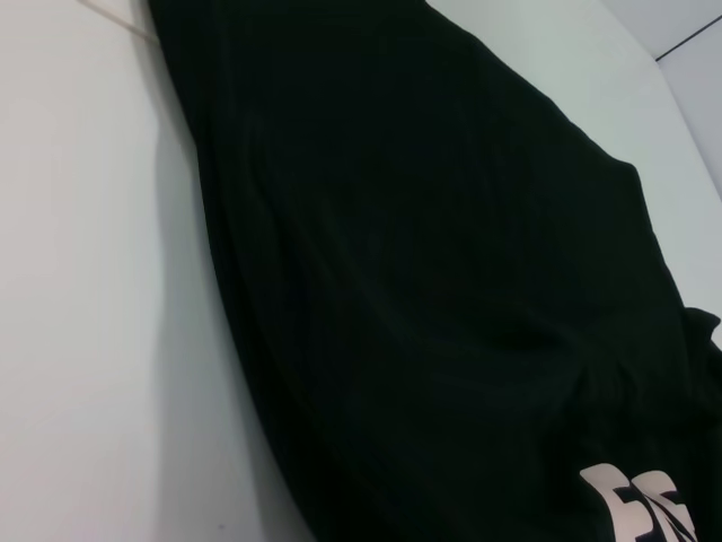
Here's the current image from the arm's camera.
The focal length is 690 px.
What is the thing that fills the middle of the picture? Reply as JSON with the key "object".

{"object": "dark fabric"}

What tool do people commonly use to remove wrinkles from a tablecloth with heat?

A clothes iron

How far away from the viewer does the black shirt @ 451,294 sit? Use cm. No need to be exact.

34 cm

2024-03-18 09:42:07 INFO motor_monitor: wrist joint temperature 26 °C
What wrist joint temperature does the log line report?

The log line reports a wrist joint temperature of 26 °C.

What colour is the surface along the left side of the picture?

The surface on the left is white.

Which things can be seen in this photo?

A piece of dark cloth with a pale printed design is lying on a white surface.

